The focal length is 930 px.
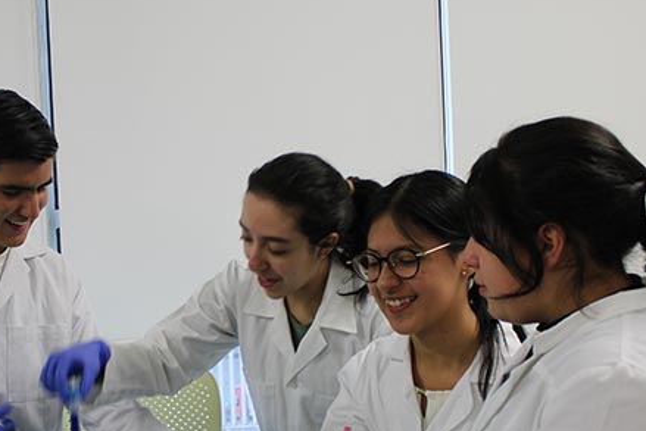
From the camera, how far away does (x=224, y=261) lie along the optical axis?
3080 millimetres

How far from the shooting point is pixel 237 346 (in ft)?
8.50

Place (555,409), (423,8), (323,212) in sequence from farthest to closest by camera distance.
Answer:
(423,8) → (323,212) → (555,409)

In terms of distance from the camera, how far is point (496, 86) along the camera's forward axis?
3.47 metres

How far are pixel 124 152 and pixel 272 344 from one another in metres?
0.99

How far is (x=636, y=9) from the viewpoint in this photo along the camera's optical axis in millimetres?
3664

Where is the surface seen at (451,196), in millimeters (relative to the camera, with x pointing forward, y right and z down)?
(1840, 241, -35)

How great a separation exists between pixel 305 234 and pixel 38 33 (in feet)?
4.20

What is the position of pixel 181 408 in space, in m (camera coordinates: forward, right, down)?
(2.59, -0.40, 0.55)

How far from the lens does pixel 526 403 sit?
1.30 metres

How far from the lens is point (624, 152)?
50.1 inches

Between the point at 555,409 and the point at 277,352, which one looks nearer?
the point at 555,409

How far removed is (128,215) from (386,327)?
1106mm

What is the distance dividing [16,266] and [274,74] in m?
1.27

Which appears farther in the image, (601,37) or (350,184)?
(601,37)

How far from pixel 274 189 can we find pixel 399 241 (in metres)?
0.41

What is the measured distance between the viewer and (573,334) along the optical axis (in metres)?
1.29

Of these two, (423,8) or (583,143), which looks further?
(423,8)

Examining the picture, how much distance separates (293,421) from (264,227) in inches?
20.3

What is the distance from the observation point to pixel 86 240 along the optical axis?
9.50ft

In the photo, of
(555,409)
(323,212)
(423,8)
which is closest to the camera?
(555,409)

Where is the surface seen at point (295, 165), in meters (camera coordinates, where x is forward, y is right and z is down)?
(2.11, -0.07, -0.11)

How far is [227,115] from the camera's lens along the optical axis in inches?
121
